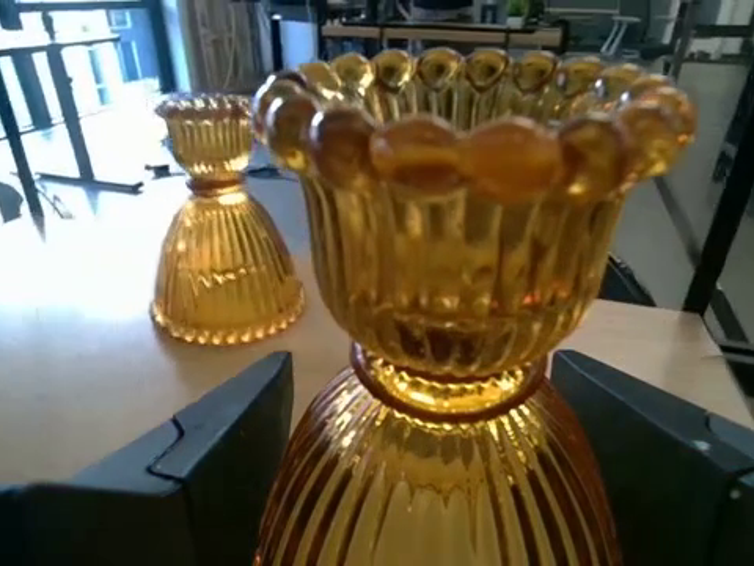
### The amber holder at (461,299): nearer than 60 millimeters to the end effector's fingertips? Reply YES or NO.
YES.

